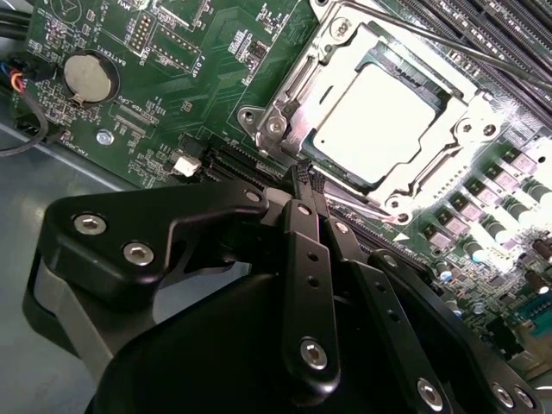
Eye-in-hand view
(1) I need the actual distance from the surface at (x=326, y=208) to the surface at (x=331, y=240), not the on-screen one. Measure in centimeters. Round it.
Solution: ~2 centimeters
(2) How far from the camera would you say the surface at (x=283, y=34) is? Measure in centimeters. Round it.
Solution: ~14 centimeters
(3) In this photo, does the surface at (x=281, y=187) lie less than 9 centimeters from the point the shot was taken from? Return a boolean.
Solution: False
